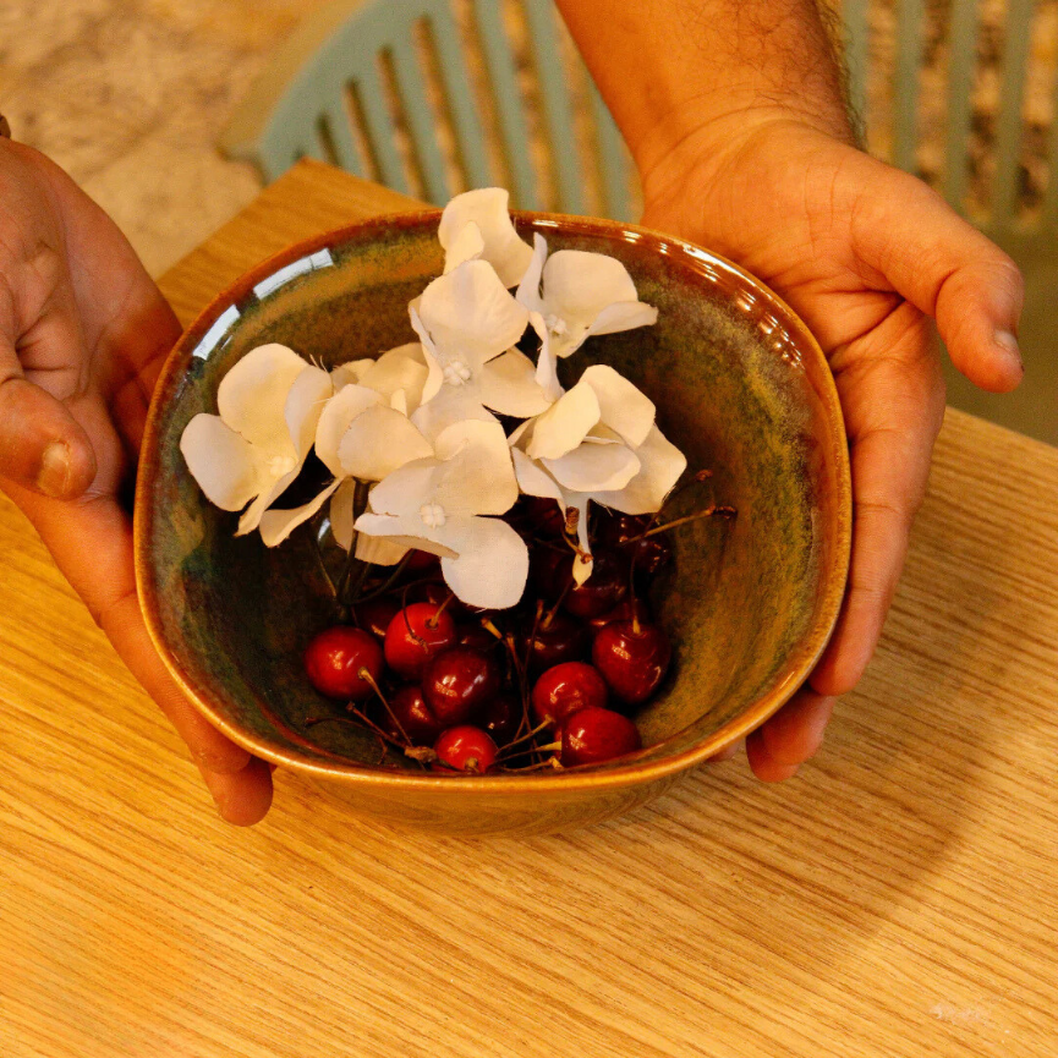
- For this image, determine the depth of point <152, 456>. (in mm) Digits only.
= 484
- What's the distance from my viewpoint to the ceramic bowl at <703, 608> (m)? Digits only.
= 0.509
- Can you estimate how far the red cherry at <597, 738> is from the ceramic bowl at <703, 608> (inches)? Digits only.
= 2.4
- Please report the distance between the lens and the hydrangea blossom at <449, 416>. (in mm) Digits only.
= 493
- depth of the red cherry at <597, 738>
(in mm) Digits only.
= 468
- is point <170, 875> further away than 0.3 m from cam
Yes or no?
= Yes.
